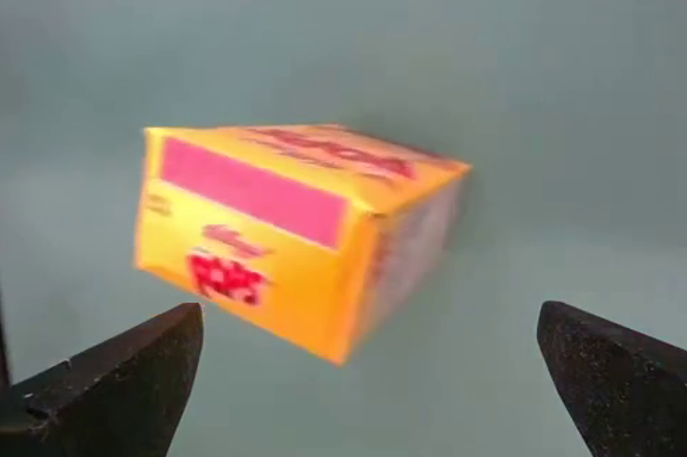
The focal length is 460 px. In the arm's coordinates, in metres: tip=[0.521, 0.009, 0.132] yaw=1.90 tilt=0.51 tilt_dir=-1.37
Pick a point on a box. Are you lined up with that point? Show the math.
Box: at (295, 215)
Going straight down, the gripper lands at: (490, 223)
Gap right in the image ≈ -0.025 m
Gap up in the image ≈ 0.025 m
Image right, in the arm's axes = (cos(yaw), sin(yaw)) = (cos(1.90), sin(1.90)) = (-0.323, 0.946)
Image up, in the arm's axes = (-sin(yaw), cos(yaw)) = (-0.946, -0.323)
Move = gap right × image right + gap up × image up = -0.025 × (-0.323, 0.946) + 0.025 × (-0.946, -0.323) = (-0.016, -0.032) m
New position = tip + move = (0.521, 0.009) + (-0.016, -0.032) = (0.505, -0.023) m
Length of the move = √((-0.016)² + (-0.032)²) = 0.036 m
Lined up (within 0.02 m)? 0.036 ≥ 0.02, so no
